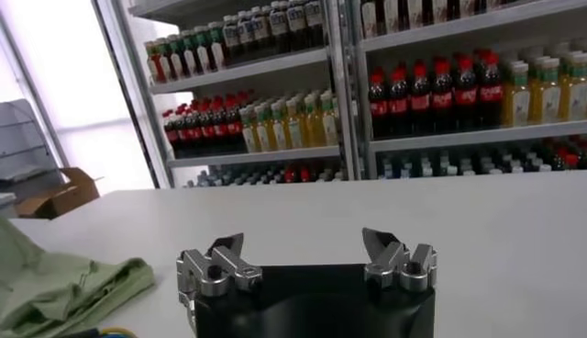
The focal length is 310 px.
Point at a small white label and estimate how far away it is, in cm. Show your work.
Pixel: (520, 100)
Edge pixels: (520, 92), (520, 125)
Span in the image = 125 − 92 = 33 px
Real span ≈ 10.4 cm
Distance = focal length × real span ÷ span in the image = 310 × 10.4 ÷ 33 = 97.7 cm
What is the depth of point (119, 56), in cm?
219.2
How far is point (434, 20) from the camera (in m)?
0.98
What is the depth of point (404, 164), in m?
1.25
